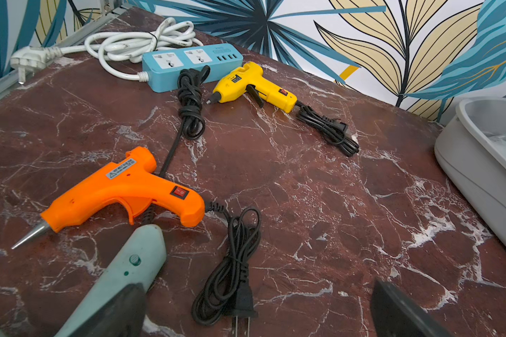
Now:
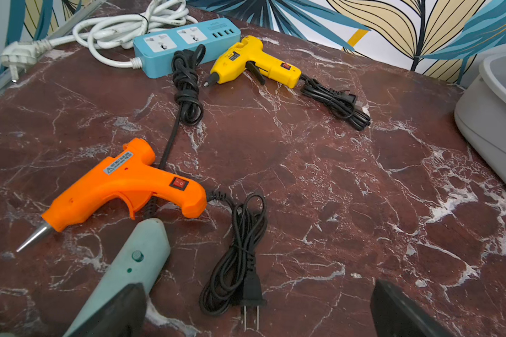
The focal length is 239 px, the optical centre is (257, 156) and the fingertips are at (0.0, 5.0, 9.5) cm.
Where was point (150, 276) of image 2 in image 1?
[146, 280]
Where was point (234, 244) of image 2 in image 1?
[229, 255]
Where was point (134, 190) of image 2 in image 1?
[134, 196]
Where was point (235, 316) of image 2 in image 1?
[225, 328]
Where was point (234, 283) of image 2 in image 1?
[227, 293]
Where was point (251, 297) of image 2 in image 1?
[244, 307]
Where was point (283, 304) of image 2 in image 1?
[272, 317]
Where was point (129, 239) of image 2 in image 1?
[126, 243]
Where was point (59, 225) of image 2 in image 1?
[58, 225]
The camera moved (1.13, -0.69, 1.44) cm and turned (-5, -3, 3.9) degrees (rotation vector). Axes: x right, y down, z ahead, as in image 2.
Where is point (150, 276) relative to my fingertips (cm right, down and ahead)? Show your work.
Same point in image 1: (146, 280)
Lens distortion: small
Corrected for the turn = (146, 280) rotated by (5, 3, -3.9) degrees = (172, 259)
Shift in x = 172 - 150 = 22 px
Pixels from centre = 172 - 257 = -85 px
Depth = (focal length · move right - pixels from centre · move ahead) / shift = (239 · 1.13 - (-85) · 1.44) / 22 = (270.07 - (-122.4)) / 22 = 392.47 / 22 = 17.8 cm
Right of the camera ≈ -8.0 cm
Down from the camera ≈ 8.4 cm
From the fingertips = (right, down, depth) - fingertips = (-8.0, 8.4, 17.8) - (0.0, 5.0, 9.5) = (-8.0, 3.4, 8.3) cm
Would closing now pinch that exact spot? no
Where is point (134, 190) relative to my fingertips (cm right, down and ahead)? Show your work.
Same point in image 1: (134, 196)
Lens distortion: small
Corrected for the turn = (134, 196) rotated by (5, 3, -3.9) degrees = (153, 182)
Shift in x = 153 - 134 = 19 px
Pixels from centre = 153 - 257 = -104 px
Depth = (focal length · move right - pixels from centre · move ahead) / shift = (239 · 1.13 - (-104) · 1.44) / 19 = (270.07 - (-149.76)) / 19 = 419.83 / 19 = 22.1 cm
Right of the camera ≈ -11.4 cm
Down from the camera ≈ 2.9 cm
From the fingertips = (right, down, depth) - fingertips = (-11.4, 2.9, 22.1) - (0.0, 5.0, 9.5) = (-11.4, -2.1, 12.6) cm
Would closing now pinch that exact spot? no
